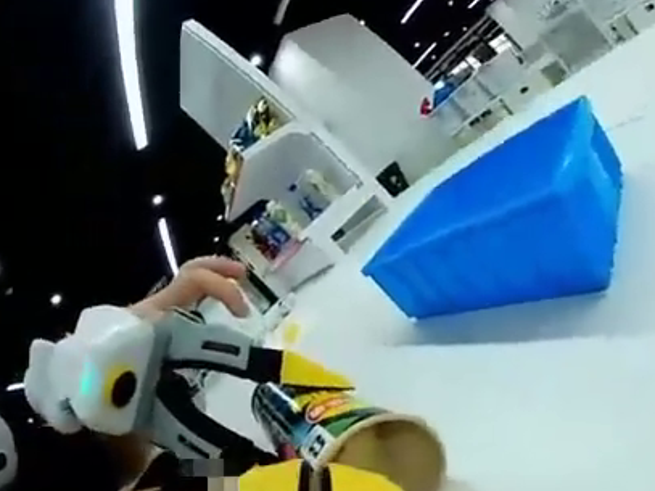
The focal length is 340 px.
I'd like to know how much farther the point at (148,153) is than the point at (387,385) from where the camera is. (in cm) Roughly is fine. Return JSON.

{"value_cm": 299}

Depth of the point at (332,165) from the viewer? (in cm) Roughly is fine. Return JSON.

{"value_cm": 138}

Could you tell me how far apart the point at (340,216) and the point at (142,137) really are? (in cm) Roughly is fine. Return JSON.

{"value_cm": 222}

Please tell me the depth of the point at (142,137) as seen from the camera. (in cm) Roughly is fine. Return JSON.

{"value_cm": 251}

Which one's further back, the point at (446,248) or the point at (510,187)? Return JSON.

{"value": "point at (510,187)"}

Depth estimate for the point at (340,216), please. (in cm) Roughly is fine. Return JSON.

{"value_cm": 126}

